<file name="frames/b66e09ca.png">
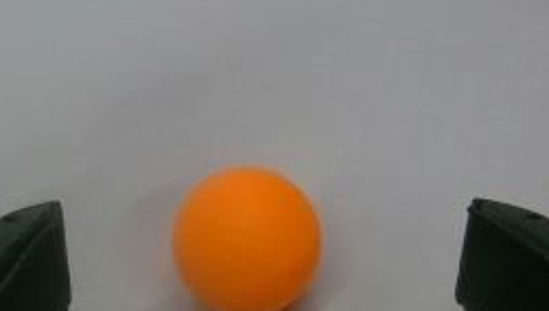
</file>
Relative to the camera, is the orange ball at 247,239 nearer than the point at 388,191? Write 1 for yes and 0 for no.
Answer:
1
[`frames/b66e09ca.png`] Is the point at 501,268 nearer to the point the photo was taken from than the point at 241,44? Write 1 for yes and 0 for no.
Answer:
1
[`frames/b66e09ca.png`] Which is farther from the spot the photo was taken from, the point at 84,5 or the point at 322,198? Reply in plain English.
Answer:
Farther: the point at 84,5
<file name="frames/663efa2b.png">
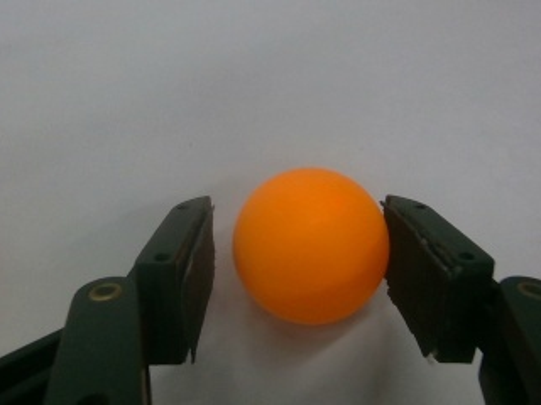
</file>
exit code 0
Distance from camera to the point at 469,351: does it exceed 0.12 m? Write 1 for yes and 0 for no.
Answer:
0
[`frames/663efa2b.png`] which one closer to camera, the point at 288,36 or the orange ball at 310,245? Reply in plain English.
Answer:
I'd say the orange ball at 310,245.
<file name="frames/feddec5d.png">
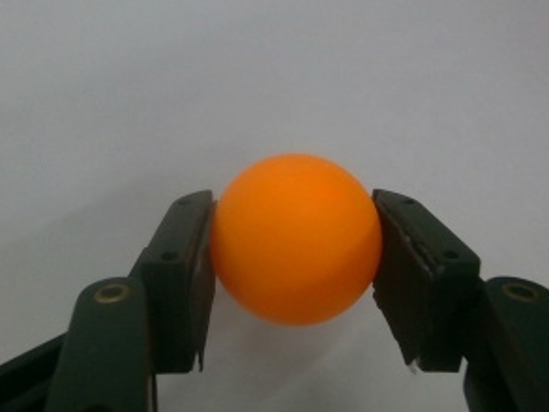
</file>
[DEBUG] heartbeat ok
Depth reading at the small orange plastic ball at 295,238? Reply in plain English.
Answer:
Its depth is about 0.077 m.
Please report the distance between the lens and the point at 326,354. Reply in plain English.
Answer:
0.133 m.
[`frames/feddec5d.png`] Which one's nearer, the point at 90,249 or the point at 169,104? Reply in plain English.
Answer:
That would be the point at 90,249.
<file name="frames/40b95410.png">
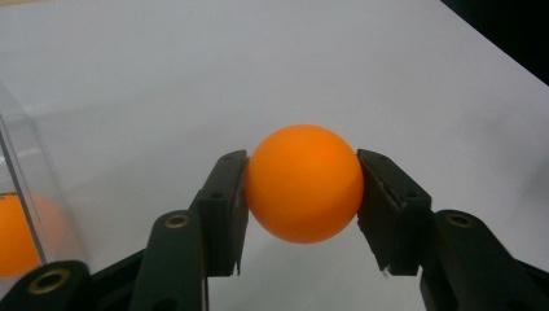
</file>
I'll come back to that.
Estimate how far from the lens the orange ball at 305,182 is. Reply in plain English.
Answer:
Roughly 0.079 m from the viewpoint.
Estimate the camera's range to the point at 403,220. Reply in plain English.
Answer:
That's 0.068 m.
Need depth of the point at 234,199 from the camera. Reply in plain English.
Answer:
Its depth is about 0.078 m.
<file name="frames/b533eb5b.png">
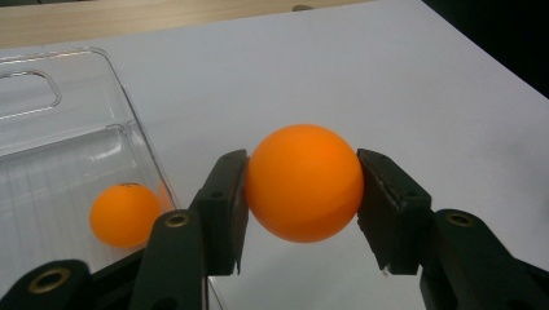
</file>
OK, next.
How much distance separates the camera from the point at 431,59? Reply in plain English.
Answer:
I'd say 0.428 m.
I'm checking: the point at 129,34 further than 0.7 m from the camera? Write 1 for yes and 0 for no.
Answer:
0
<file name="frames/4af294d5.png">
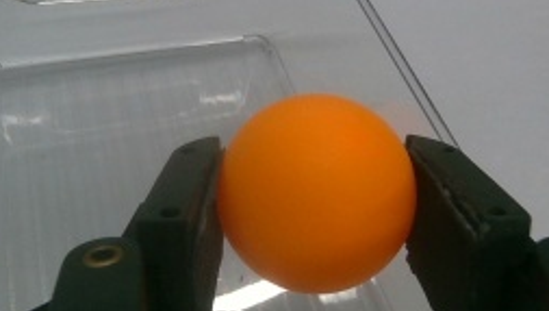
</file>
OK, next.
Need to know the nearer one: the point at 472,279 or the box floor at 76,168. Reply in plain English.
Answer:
I'd say the point at 472,279.
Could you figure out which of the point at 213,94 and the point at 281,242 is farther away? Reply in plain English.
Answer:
The point at 213,94 is deeper.
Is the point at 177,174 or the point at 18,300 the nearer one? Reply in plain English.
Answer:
The point at 177,174 is in front.
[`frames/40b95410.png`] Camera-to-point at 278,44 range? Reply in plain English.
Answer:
Its depth is about 0.303 m.
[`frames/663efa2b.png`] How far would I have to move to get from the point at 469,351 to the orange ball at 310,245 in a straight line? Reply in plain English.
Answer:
Around 0.036 m, point to point.
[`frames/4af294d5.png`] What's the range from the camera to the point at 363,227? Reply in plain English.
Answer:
Around 0.080 m.
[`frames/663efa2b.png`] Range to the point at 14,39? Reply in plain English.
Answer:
Looks like 0.144 m.
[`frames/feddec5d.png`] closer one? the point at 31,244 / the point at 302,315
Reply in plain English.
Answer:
The point at 302,315 is the nearer one.
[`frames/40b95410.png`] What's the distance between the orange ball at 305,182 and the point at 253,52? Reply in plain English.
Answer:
I get 0.237 m.
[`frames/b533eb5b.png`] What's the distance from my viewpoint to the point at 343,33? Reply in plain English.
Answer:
0.409 m.
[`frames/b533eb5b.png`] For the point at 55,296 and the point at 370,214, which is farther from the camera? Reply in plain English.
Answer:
Looks like the point at 370,214.
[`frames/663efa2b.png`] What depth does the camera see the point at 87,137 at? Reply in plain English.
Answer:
About 0.128 m.
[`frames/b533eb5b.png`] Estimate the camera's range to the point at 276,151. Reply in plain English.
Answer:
Close to 0.084 m.
